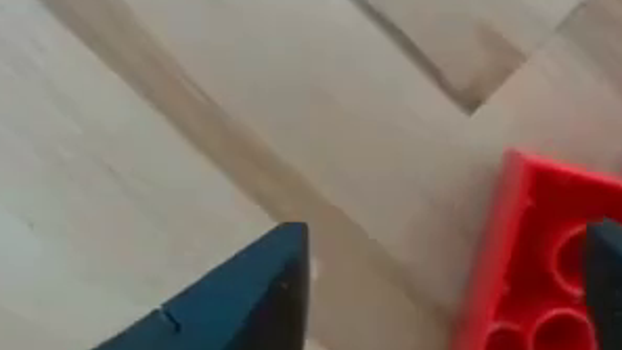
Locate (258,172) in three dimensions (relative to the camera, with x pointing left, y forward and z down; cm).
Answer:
(1.0, 14.6, -0.1)

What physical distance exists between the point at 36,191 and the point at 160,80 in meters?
0.035

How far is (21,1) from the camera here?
0.482 feet

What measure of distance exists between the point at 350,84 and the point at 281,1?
0.022m

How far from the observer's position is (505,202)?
128 millimetres

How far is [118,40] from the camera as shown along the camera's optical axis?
14.6 cm

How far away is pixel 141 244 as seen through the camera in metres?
0.151

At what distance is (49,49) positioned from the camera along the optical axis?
0.485 ft

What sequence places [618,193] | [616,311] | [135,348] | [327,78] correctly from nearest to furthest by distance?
[135,348]
[616,311]
[618,193]
[327,78]

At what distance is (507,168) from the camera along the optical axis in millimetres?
133

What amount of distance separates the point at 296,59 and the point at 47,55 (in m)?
0.052

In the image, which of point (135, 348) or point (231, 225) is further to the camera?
point (231, 225)

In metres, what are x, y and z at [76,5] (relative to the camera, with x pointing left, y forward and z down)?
(0.048, 0.146, -0.035)

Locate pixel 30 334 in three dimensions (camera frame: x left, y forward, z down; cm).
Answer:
(5.9, 15.7, 3.4)

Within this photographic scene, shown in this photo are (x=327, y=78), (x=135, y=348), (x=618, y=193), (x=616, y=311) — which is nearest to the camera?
(x=135, y=348)

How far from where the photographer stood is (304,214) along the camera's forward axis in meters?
0.146

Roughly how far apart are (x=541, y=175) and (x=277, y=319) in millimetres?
59

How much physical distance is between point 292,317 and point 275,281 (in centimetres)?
1.2

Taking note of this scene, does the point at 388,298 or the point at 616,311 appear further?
the point at 388,298

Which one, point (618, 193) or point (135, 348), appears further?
point (618, 193)

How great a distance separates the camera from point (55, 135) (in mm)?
150

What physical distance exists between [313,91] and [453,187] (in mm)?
36

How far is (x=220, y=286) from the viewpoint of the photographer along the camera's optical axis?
84 millimetres
